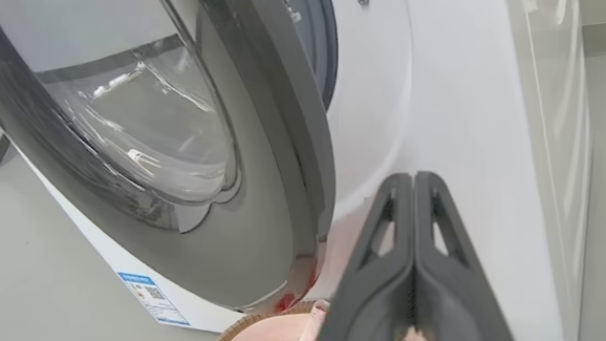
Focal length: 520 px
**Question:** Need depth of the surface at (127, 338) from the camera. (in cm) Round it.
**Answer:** About 86 cm.

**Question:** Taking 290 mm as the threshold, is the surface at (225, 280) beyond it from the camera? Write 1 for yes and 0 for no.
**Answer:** 1

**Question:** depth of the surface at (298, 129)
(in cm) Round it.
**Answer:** About 26 cm.

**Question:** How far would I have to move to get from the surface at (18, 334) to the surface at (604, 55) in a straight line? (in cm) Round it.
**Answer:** About 119 cm.

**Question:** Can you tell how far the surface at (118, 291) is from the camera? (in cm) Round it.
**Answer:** About 96 cm.

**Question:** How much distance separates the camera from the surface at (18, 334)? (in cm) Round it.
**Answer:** About 98 cm.

